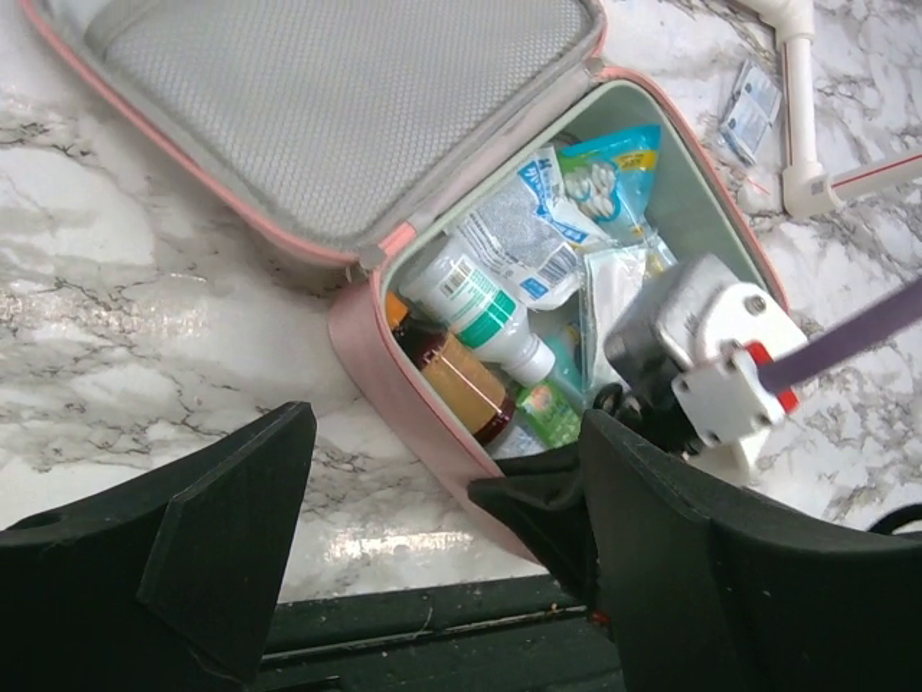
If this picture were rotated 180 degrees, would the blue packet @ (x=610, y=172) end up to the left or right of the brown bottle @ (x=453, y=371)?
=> left
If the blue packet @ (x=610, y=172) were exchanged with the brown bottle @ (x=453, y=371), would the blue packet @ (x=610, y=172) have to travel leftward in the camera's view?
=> yes
